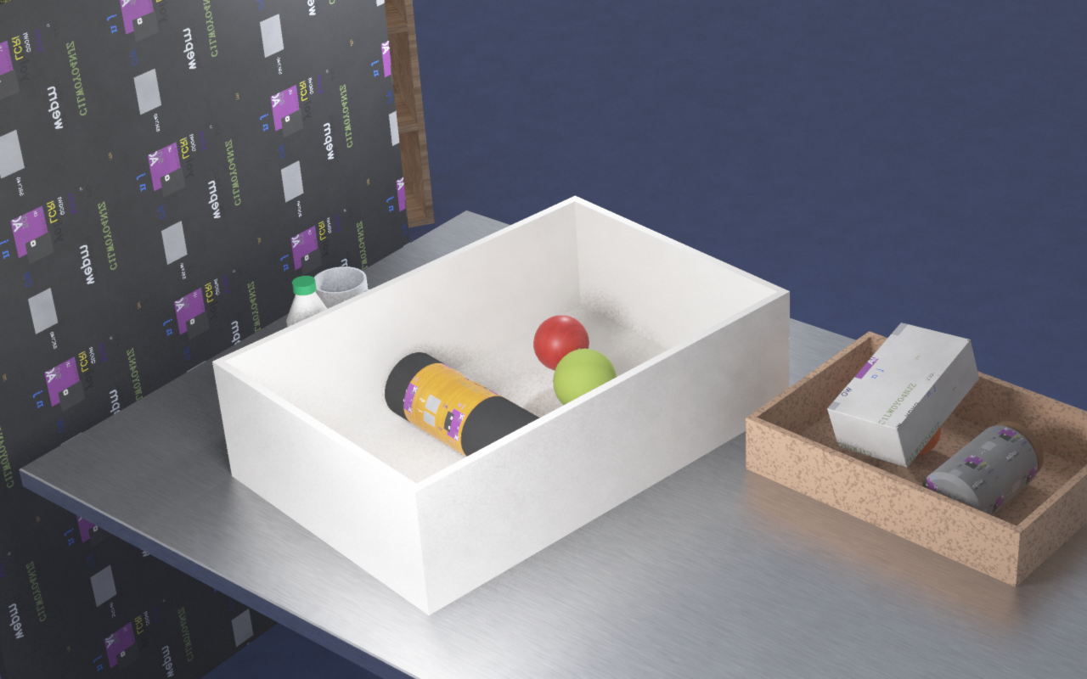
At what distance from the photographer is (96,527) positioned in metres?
2.868

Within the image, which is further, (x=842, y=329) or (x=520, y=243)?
(x=842, y=329)

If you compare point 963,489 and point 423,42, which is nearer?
point 963,489

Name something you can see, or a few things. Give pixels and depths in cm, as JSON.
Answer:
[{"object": "box", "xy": [903, 394], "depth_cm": 233.2}]

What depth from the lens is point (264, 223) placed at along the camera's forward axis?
116.39 inches

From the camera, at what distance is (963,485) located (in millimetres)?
2242

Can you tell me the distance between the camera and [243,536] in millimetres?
2372

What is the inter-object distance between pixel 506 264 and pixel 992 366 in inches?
57.72

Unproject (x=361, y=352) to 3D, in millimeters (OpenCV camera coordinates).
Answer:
(-236, 17, 2546)

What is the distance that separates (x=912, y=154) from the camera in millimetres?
4620

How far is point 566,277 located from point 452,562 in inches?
25.72

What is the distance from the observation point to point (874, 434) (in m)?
2.324

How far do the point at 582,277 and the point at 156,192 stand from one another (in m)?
0.613

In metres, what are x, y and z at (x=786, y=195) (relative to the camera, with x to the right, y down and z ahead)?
(0.555, -0.328, 4.478)

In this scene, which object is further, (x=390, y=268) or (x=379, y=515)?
(x=390, y=268)

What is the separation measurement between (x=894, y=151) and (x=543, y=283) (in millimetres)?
2115

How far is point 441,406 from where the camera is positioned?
2.458 m

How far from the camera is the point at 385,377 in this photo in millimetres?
2591
